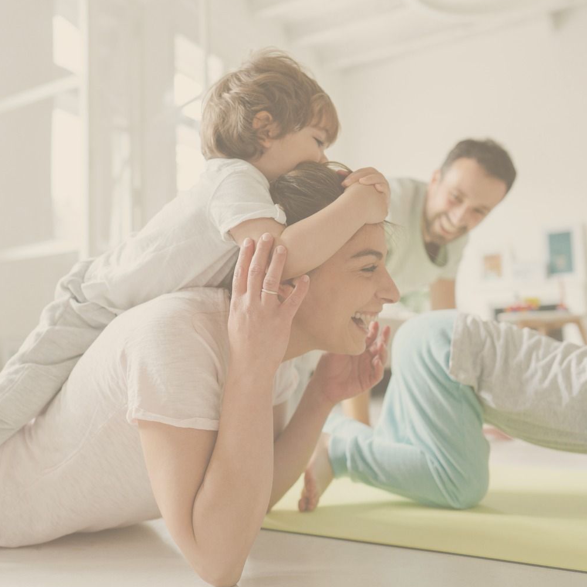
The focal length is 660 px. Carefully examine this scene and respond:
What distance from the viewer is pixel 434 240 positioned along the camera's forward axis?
2.45 m

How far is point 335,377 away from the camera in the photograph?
4.46 feet

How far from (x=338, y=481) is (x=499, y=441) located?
106 centimetres

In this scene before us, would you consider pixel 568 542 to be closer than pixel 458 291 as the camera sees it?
Yes

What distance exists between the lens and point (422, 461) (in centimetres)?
143

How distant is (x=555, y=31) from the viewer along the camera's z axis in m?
6.37

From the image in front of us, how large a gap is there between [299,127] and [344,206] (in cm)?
31

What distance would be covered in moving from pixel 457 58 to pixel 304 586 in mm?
6710

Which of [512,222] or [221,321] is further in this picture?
[512,222]

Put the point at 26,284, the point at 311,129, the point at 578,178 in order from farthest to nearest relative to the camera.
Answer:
the point at 578,178
the point at 26,284
the point at 311,129

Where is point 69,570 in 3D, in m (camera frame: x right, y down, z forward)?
(-0.36, 0.45, 1.08)

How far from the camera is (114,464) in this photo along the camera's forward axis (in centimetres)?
108

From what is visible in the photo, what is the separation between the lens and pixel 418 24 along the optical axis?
21.3 ft

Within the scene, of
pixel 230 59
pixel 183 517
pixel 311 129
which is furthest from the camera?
pixel 230 59

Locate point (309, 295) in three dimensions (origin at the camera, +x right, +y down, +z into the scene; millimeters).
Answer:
(28, 3, 1143)

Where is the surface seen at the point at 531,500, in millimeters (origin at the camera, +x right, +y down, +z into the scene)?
(551, 479, 1533)

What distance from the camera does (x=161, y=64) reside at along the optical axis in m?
4.07

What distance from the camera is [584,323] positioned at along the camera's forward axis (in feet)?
20.2

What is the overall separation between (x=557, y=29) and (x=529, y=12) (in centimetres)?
71

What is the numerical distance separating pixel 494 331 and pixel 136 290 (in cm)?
74

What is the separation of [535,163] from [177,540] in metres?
6.25

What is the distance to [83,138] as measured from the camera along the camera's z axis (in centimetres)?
263

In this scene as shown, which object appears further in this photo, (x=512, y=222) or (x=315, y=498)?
(x=512, y=222)
